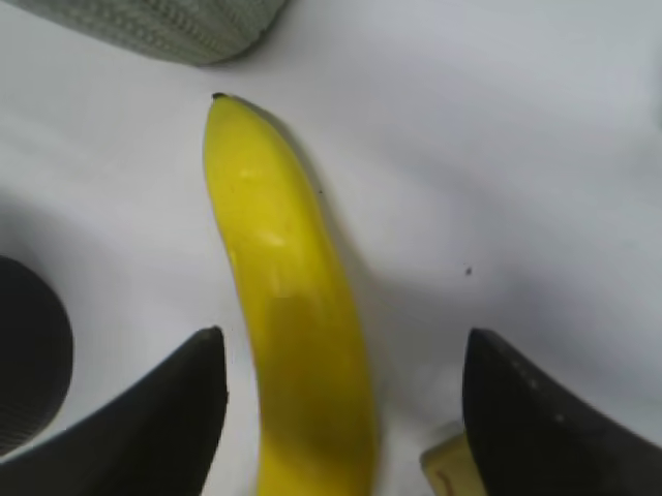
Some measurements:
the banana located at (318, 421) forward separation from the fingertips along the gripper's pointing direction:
0.021 metres.
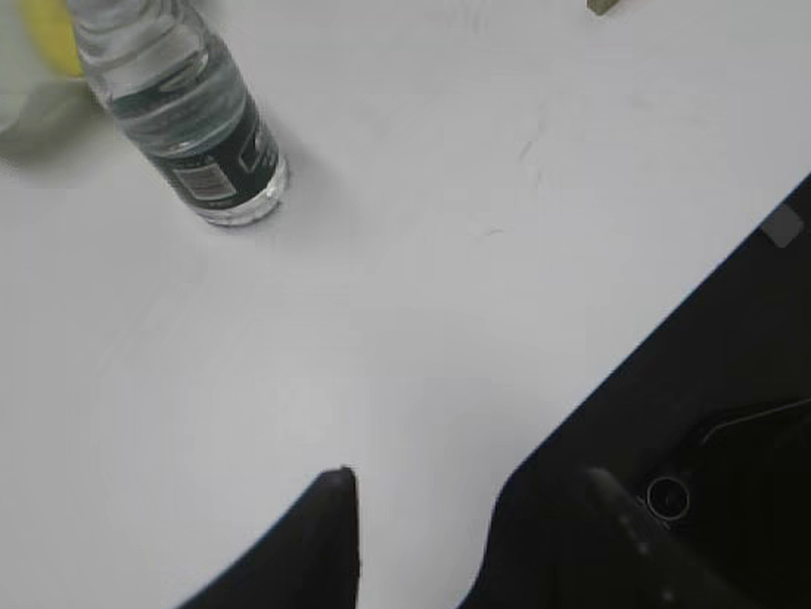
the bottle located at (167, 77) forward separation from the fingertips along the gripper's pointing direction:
0.204 metres.
